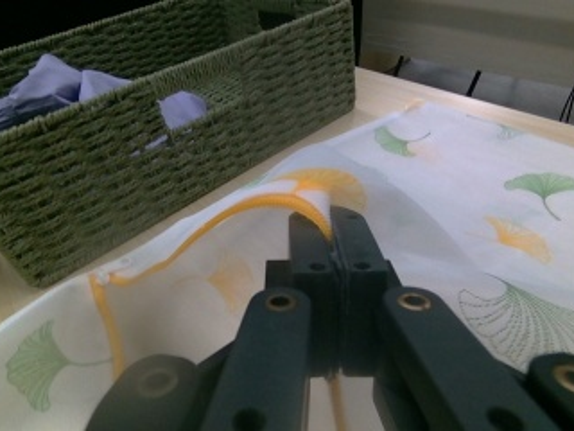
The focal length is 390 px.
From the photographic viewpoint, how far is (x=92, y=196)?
0.304 meters

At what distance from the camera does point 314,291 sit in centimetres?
8.0

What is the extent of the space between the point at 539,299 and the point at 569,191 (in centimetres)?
12.1

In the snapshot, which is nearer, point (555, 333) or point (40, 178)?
point (555, 333)

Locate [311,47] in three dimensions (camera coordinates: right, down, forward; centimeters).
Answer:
(2.4, -16.5, 38.3)

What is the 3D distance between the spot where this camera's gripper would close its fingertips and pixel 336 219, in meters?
0.008

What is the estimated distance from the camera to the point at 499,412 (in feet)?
0.157

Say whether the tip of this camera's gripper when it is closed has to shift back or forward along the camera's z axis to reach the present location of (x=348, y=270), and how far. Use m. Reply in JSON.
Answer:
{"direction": "back", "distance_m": 0.033}

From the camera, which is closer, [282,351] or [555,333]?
[282,351]

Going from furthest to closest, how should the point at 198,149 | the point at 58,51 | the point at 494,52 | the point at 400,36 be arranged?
the point at 400,36
the point at 494,52
the point at 58,51
the point at 198,149

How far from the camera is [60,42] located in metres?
0.458

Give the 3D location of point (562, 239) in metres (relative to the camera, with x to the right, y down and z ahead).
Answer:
(0.195, 0.017, 0.273)

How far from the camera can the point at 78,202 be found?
0.298m

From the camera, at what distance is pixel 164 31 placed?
1.737 ft

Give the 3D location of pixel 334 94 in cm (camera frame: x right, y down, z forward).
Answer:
(5.2, -13.3, 42.9)

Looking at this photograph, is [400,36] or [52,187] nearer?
[52,187]

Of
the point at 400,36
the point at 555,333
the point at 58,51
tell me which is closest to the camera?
the point at 555,333

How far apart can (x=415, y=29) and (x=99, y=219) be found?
57.60 inches

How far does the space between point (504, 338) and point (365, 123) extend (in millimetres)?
280

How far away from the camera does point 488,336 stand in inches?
8.53

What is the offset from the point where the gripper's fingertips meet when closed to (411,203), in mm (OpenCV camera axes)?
(92, -16, 205)

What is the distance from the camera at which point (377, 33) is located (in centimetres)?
156.9

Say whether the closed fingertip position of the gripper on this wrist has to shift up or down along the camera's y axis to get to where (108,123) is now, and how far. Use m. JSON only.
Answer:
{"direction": "up", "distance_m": 0.075}

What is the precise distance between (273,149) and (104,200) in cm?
17.1

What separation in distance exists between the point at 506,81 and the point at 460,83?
0.652ft

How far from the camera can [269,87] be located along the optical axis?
370 millimetres

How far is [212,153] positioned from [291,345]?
0.316 metres
